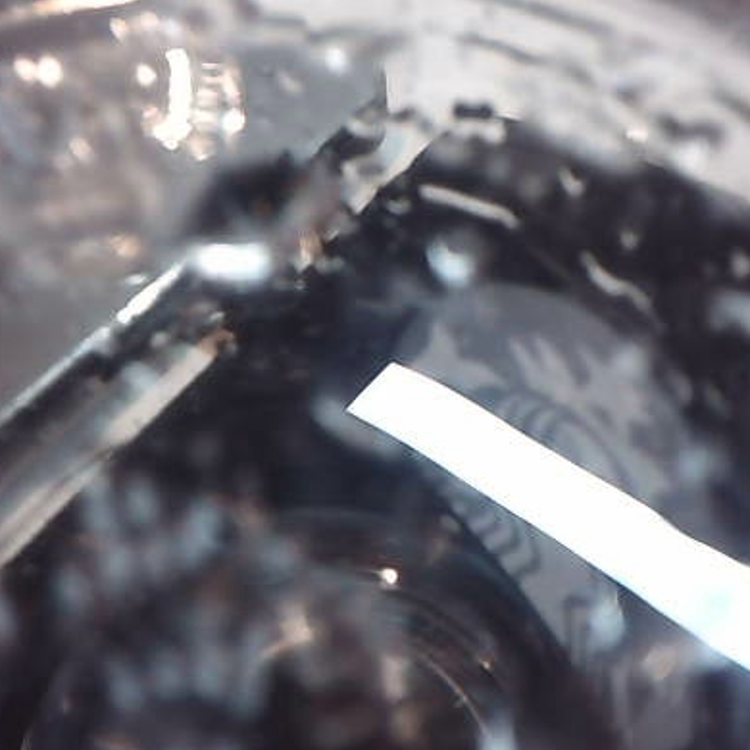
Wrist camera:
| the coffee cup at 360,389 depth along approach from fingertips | 3.3 inches |
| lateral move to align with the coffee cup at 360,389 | 0.4 inches to the right |
